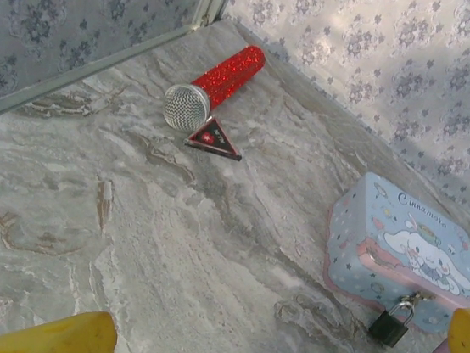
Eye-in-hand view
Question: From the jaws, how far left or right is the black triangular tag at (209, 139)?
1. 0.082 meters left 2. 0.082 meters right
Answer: 1

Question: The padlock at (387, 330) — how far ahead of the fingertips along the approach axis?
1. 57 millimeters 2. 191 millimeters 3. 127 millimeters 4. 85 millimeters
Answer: 2

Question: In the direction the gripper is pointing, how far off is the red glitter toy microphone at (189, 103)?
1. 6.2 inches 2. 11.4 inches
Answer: 2

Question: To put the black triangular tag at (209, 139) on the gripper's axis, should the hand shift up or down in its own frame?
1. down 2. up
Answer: 1

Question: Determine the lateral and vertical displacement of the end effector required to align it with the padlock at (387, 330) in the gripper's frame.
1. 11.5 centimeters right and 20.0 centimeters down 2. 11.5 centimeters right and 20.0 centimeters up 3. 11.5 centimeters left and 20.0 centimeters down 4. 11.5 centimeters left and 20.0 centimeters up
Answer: 1

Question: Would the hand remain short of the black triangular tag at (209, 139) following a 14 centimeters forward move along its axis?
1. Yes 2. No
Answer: 1

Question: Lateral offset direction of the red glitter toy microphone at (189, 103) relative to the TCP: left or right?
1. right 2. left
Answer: 2

